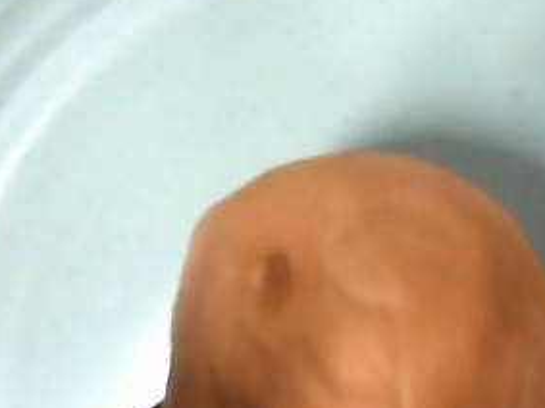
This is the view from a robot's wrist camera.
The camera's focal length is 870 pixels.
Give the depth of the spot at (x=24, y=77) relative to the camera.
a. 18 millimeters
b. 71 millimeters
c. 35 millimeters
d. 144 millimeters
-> d
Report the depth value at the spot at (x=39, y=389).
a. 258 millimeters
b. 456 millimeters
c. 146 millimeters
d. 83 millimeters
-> c
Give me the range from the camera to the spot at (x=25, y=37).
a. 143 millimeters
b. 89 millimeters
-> a
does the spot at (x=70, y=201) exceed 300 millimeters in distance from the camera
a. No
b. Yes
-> a
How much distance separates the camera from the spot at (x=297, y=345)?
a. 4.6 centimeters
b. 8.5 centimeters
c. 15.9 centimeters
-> b
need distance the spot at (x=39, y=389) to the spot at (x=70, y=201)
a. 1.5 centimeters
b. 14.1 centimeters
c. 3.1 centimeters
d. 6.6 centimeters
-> c
